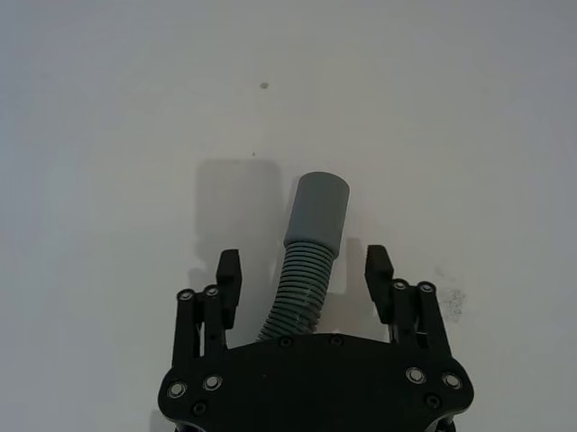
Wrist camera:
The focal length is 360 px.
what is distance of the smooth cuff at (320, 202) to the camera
about 16.3 centimeters

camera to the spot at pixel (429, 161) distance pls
about 19.6 centimeters

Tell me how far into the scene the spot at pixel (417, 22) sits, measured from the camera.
about 24.2 centimeters

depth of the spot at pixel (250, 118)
about 20.8 centimeters

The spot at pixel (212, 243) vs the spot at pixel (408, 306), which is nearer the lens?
the spot at pixel (408, 306)

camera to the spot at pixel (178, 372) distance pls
about 10.7 centimeters

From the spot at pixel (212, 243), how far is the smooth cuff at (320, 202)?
about 5.9 centimeters

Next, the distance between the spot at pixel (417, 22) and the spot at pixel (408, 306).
about 20.2 centimeters

